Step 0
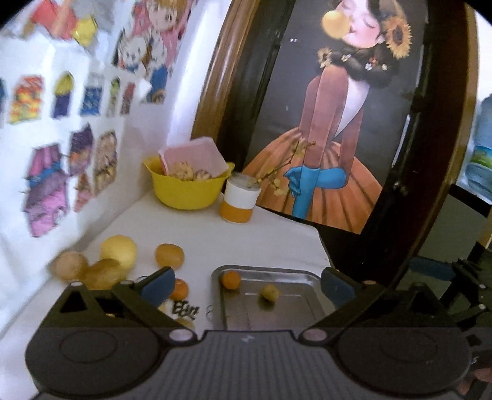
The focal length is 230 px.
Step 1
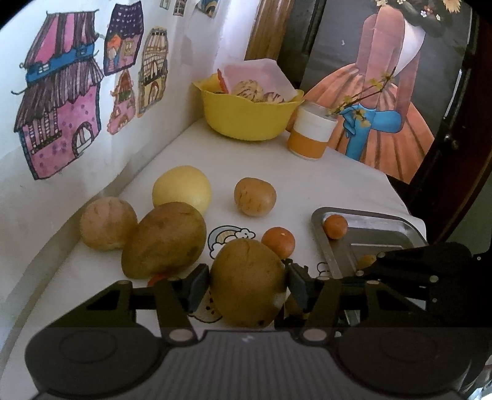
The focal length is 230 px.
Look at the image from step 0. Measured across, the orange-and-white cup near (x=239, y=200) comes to 7.6 cm.
